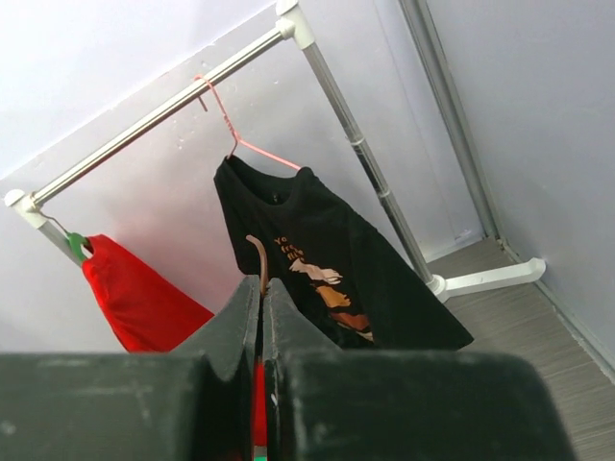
- For the log: distance between the surface at (34, 168) and the surface at (337, 245)?
- That's roughly 62 cm.
- Let me know the depth of the surface at (34, 168).
- About 76 cm.
- I'd like the distance from the camera to the surface at (149, 157).
- Roughly 76 cm.
- Report the depth value at the surface at (337, 245).
- Maybe 54 cm.
- Say the depth of the surface at (118, 304).
- The surface at (118, 304) sits about 55 cm away.
- When you look at this picture and think about how far things are from the camera, which would you say is nearer, the surface at (542, 171) or the surface at (607, 133)?
- The surface at (607, 133) is closer.
